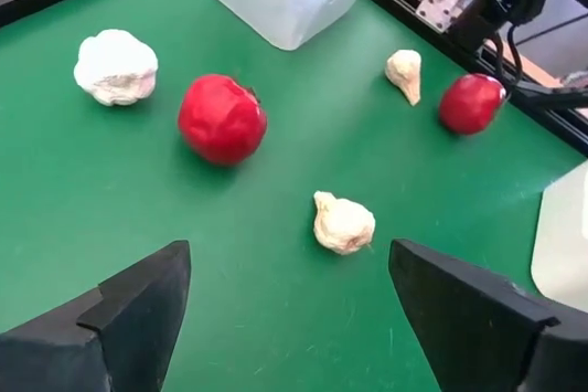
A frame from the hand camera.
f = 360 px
Input: A speaker who always confuses left and right asks for 'the right one' of the small white garlic bulb located at (344, 222) and the white garlic-like bulb located at (116, 64) in this picture. Which do they actually want, the small white garlic bulb located at (344, 222) or the white garlic-like bulb located at (116, 64)?
Output: the white garlic-like bulb
Input: A sideways reach starts at the glossy round red fruit located at (222, 114) and ends at the small white garlic bulb located at (344, 222). Which image direction is that, left or right?
Output: right
Input: In a horizontally flipped copy of this photo, which side of the white garlic-like bulb located at (116, 64) would the glossy round red fruit located at (222, 114) be on: left or right?
Output: left
Input: If the photo were rotated 90 degrees clockwise, which would be further left: the small white garlic bulb located at (344, 222) or the white garlic-like bulb located at (116, 64)?
Output: the small white garlic bulb
